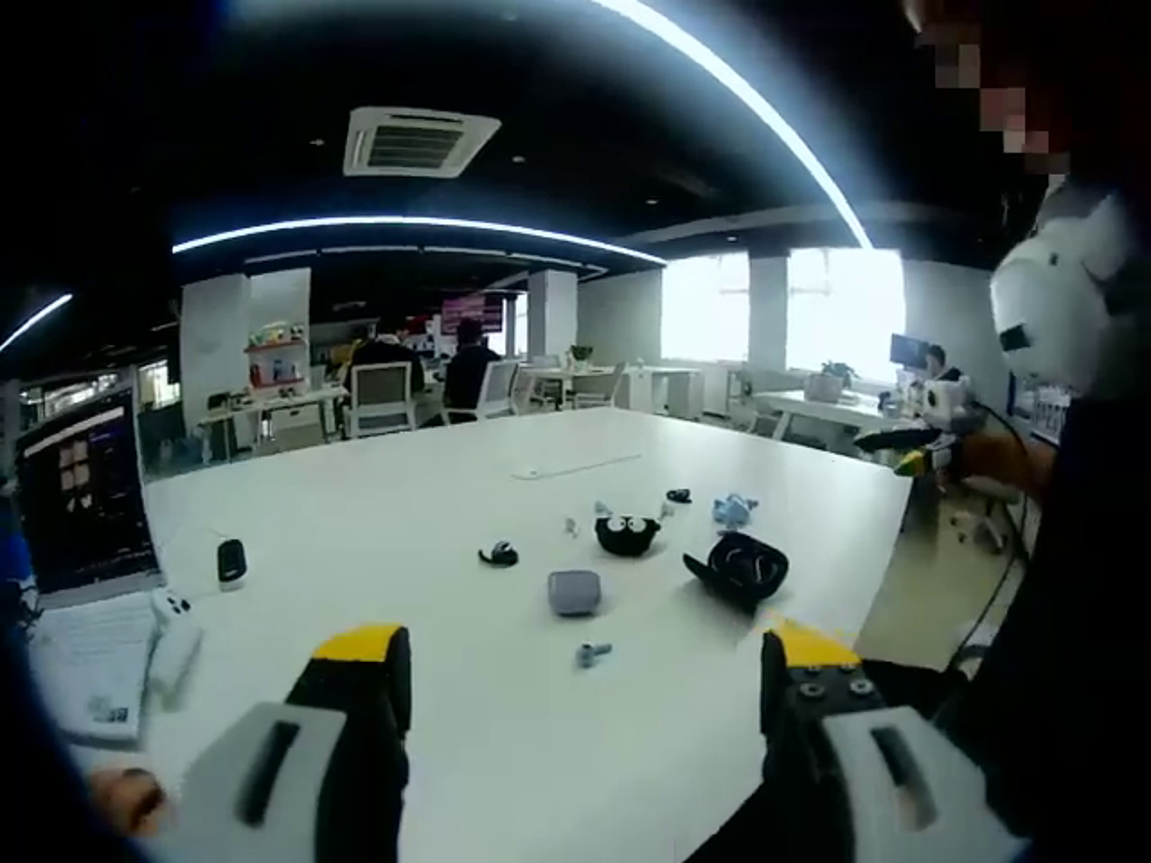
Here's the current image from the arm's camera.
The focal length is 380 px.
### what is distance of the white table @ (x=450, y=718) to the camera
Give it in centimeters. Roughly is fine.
Around 20 cm

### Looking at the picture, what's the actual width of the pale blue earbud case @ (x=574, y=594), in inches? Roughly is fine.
Around 2 in

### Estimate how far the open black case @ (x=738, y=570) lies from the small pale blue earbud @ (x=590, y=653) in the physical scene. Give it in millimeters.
Around 177 mm

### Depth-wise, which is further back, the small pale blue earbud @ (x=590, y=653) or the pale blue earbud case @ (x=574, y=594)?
The pale blue earbud case

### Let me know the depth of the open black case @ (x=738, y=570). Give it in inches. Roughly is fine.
Around 14 in

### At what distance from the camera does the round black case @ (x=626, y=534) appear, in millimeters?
Around 423 mm

